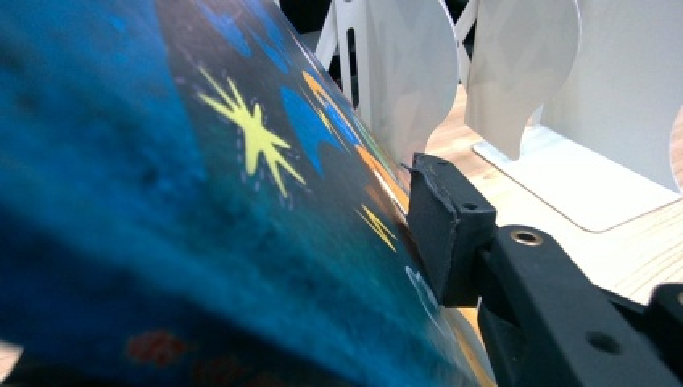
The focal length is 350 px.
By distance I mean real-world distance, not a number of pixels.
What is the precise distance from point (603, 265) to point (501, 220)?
6.7cm

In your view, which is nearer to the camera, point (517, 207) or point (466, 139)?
point (517, 207)

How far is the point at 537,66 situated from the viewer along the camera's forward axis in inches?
9.98

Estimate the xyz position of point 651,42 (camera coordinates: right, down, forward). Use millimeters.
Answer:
(220, -107, 247)

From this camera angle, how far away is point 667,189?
0.866 feet

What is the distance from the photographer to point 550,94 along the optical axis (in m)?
0.252

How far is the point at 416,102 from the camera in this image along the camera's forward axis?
249 mm

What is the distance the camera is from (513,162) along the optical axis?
1.032ft

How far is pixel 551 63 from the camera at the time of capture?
0.243 m

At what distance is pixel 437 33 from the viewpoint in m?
0.217

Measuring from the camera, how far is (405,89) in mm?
250

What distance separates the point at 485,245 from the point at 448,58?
0.171m

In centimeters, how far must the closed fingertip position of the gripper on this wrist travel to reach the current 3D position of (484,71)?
24.7

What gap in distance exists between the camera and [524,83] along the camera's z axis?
0.269 meters

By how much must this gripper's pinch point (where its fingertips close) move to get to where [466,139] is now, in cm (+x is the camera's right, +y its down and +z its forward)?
(11.8, -5.8, 24.7)

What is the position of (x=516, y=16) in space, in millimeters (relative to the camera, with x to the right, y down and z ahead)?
(128, -129, 254)

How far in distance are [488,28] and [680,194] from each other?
0.191 meters

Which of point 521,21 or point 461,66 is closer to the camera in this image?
point 521,21

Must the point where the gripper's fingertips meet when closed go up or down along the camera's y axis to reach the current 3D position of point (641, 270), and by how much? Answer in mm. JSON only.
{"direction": "down", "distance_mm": 45}

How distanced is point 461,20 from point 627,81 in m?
0.136

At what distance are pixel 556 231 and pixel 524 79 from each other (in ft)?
0.384

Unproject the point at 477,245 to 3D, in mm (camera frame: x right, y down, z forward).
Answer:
(33, 12, 84)

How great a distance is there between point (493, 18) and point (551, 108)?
12.2cm
